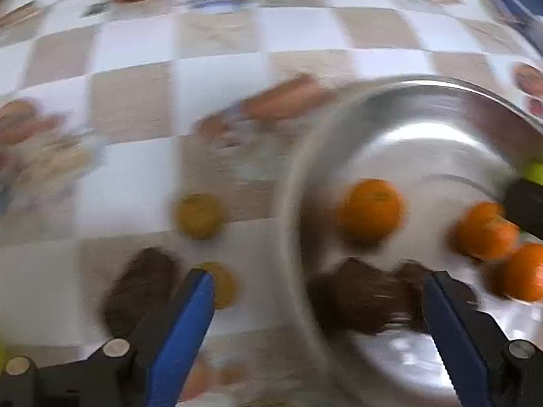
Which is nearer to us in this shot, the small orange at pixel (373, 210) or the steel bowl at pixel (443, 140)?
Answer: The small orange.
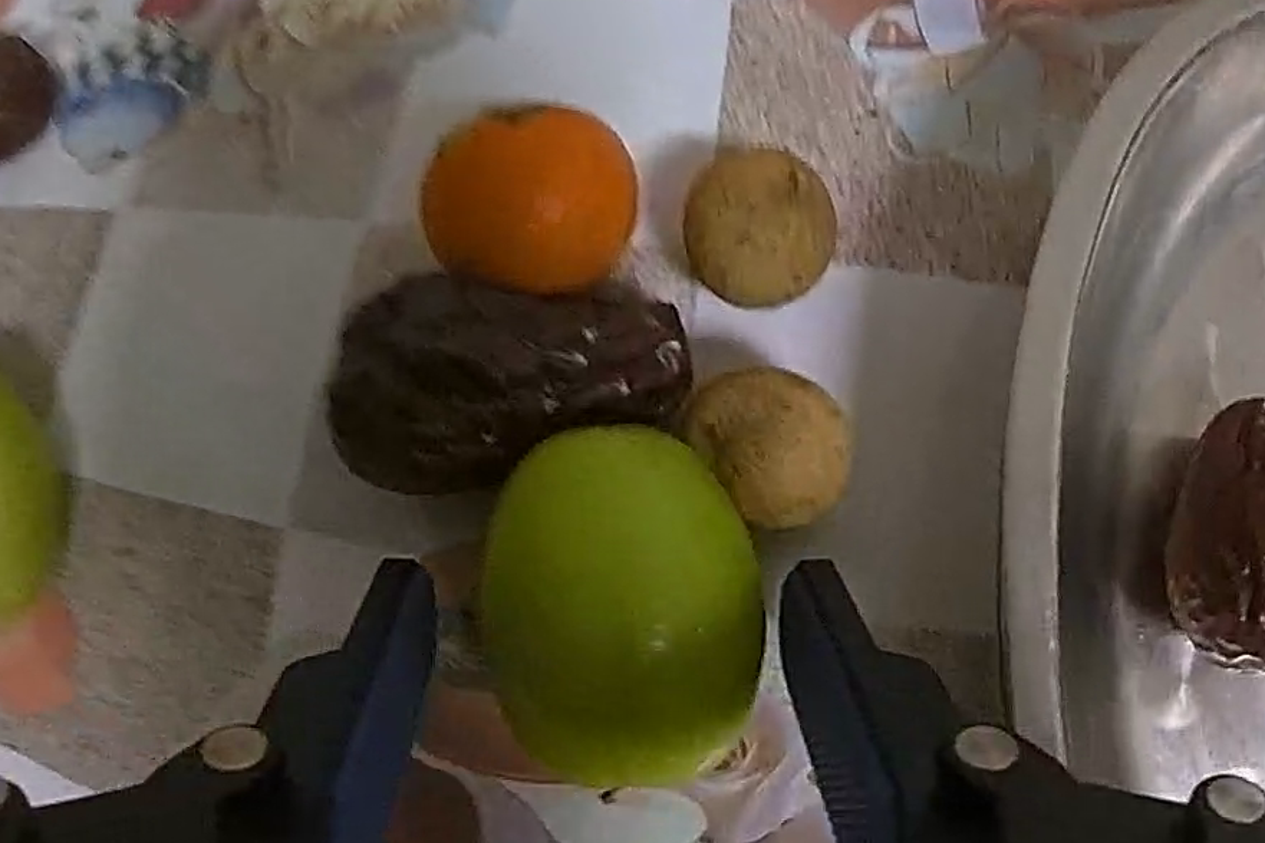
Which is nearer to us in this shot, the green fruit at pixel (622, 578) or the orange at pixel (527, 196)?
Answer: The green fruit.
